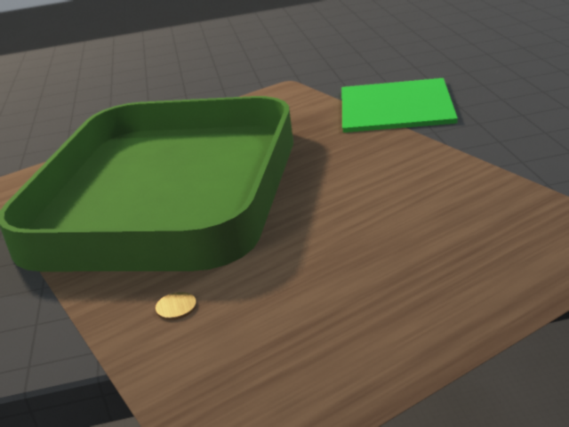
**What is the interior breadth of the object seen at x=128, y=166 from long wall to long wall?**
approximately 151 millimetres

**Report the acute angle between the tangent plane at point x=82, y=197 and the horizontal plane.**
approximately 0 degrees

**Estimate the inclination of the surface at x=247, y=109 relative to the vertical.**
approximately 0 degrees

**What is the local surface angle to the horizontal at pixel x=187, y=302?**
approximately 0 degrees

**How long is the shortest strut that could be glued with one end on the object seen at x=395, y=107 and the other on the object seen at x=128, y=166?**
approximately 38 millimetres

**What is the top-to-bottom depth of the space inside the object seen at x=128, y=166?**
approximately 23 millimetres

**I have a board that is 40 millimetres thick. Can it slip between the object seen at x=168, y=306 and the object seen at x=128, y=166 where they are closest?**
no

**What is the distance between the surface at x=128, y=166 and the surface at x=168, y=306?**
approximately 180 millimetres

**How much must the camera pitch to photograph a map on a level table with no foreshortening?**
approximately 60 degrees

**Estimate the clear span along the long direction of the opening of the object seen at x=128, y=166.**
approximately 187 millimetres

